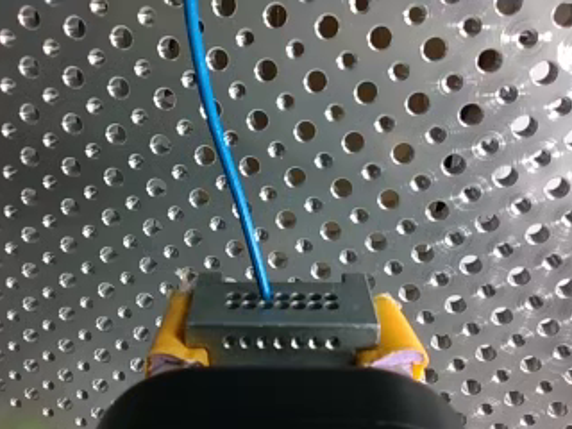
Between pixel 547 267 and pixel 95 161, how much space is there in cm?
19.4

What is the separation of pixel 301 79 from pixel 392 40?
0.118 ft

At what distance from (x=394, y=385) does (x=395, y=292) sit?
16.1 centimetres

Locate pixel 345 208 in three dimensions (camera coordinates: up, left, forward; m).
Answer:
(0.003, -0.025, 0.225)

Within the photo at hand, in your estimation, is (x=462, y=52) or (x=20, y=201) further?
(x=20, y=201)

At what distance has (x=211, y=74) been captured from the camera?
212 millimetres

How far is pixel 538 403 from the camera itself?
0.25 meters

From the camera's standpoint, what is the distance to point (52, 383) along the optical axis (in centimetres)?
28.9

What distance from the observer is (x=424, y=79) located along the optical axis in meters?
0.20

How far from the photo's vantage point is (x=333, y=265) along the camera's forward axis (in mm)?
234

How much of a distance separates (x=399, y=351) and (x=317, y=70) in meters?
0.13

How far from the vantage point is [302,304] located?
112 millimetres

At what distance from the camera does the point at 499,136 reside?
20.2cm

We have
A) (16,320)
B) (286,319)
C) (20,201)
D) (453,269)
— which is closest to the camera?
(286,319)

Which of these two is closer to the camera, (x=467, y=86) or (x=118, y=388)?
(x=467, y=86)

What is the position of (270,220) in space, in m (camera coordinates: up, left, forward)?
(-0.003, 0.007, 0.232)

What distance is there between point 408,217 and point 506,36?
0.07 m

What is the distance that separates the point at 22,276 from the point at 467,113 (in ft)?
0.71

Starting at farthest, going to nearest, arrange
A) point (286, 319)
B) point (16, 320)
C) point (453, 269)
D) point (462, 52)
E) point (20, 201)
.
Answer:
1. point (16, 320)
2. point (20, 201)
3. point (453, 269)
4. point (462, 52)
5. point (286, 319)

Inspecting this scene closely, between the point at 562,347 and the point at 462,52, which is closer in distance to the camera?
the point at 462,52

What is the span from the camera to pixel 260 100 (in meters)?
0.21

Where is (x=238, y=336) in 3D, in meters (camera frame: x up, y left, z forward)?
(-0.025, 0.010, 0.109)

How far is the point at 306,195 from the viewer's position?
0.740ft
